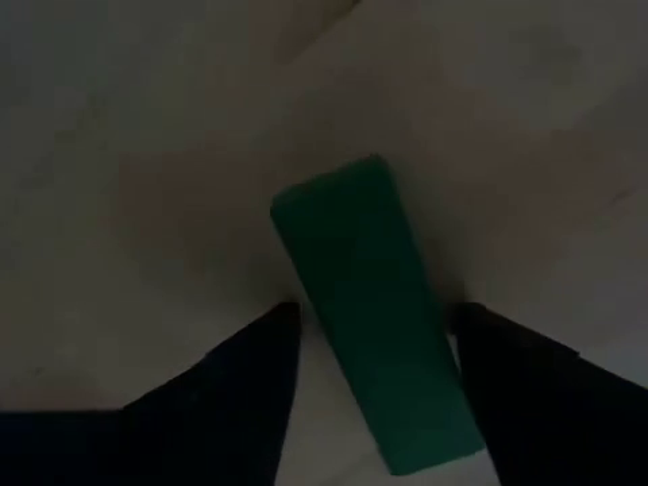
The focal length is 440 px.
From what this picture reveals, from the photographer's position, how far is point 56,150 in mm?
87

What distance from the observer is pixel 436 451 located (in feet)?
0.33

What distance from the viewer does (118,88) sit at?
0.08m

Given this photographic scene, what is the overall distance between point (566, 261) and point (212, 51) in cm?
8.5

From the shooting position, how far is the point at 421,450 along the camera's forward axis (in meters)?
0.10

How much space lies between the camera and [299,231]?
3.35 inches

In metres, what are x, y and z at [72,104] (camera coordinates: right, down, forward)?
(-0.047, -0.026, 0.084)

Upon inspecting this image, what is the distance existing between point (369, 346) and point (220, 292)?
1.35 inches

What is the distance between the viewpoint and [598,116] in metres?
0.08

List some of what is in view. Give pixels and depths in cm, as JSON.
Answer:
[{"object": "green bar", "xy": [367, 324], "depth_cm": 9.1}]

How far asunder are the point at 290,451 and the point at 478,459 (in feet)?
0.16

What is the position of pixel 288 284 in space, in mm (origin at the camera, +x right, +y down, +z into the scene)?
(-8, 9, 97)

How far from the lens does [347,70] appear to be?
8.2cm

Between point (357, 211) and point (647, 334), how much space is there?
7.9 cm

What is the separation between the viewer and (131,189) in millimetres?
89
